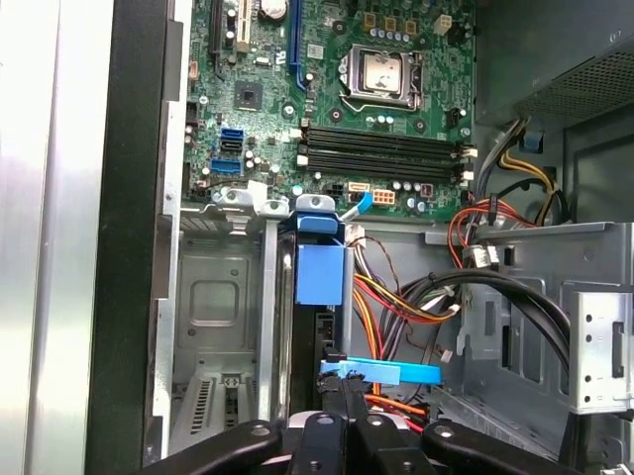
**Is the spot at pixel (350, 176) more in the foreground than the disk @ (319, 298)?**
No

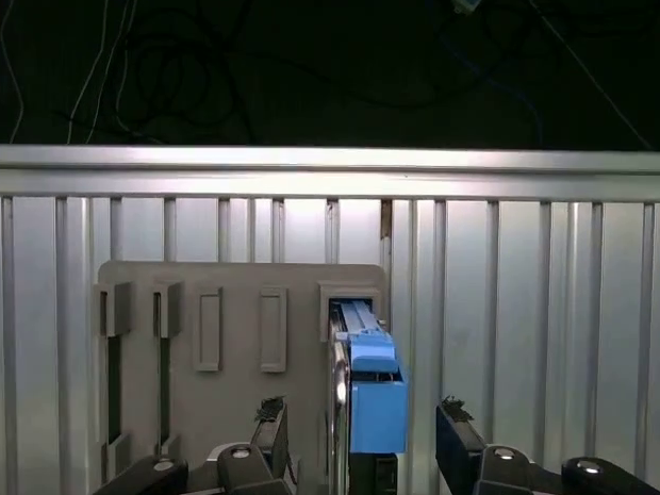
**Is the disk @ (374, 390) more in the foreground than the grey holder plate @ (236, 311)?**
Yes

